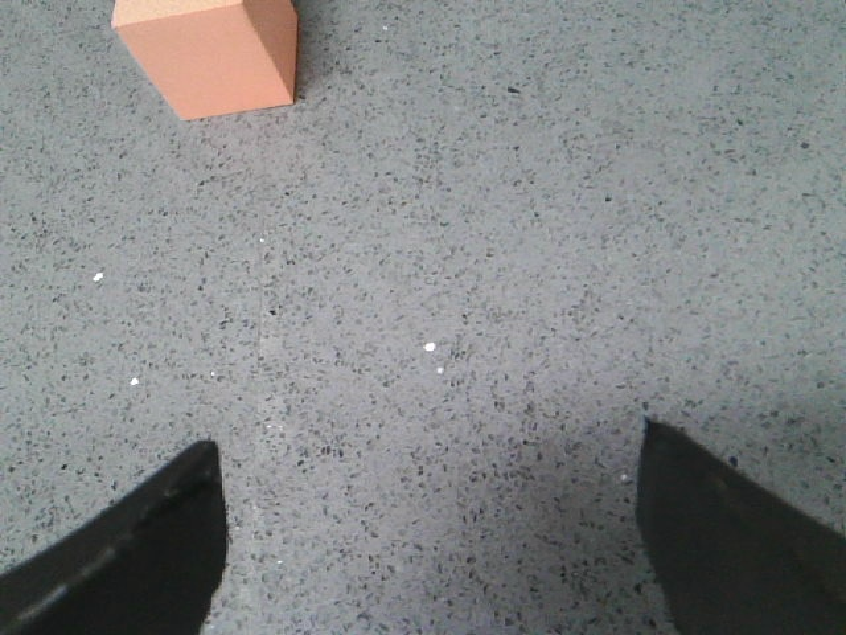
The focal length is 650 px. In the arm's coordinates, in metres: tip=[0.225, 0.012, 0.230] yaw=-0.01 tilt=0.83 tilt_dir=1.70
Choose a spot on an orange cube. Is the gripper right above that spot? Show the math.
Orange cube: pixel (218, 56)
Where the gripper would land: (492, 551)
Gap right in the image ≈ -0.107 m
Gap up in the image ≈ 0.212 m
Image right, in the arm's axes = (cos(yaw), sin(yaw)) = (cos(-0.01), sin(-0.01)) = (1.000, -0.010)
Image up, in the arm's axes = (-sin(yaw), cos(yaw)) = (0.010, 1.000)
Move = gap right · image right + gap up · image up = -0.107 · (1.000, -0.010) + 0.212 · (0.010, 1.000) = (-0.105, 0.213) m
Goal = tip + move = (0.225, 0.012) + (-0.105, 0.213) = (0.120, 0.225) m
Length of the move = √((-0.105)² + 0.213²) = 0.237 m
Lined up (within 0.02 m)? 0.237 ≥ 0.02, so no
